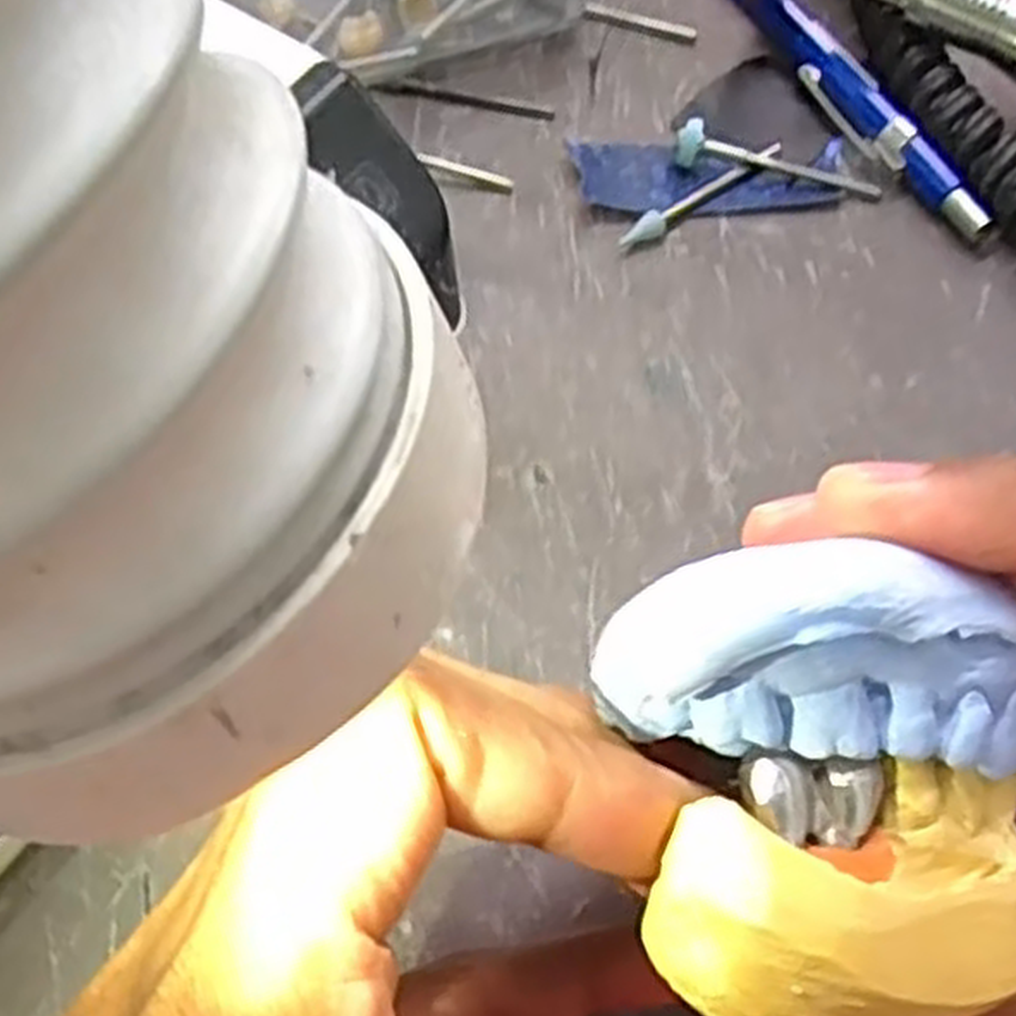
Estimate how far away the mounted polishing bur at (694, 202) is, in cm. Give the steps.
Opposite edges: (620, 251), (740, 167)
True size ≈ 3.2 cm
Size in the image = √((740 - 620)² + (251 - 167)²) = 146 px
Focal length ≈ 1190 px
Distance = focal length · true size / size in the image = 1190 · 3.2 / 146 = 26.1 cm
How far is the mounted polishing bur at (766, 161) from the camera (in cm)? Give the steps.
Opposite edges: (672, 148), (878, 187)
True size ≈ 4.7 cm
Size in the image = √((878 - 672)² + (187 - 148)²) = 210 px
Distance = focal length · true size / size in the image = 1190 · 4.7 / 210 = 26.6 cm
